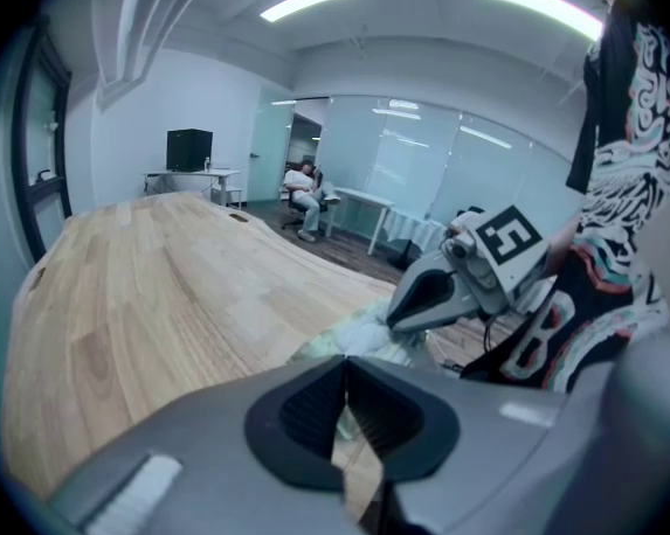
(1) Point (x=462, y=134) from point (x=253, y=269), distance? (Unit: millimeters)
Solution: ~3172 millimeters
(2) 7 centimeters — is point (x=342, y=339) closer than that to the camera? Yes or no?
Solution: no
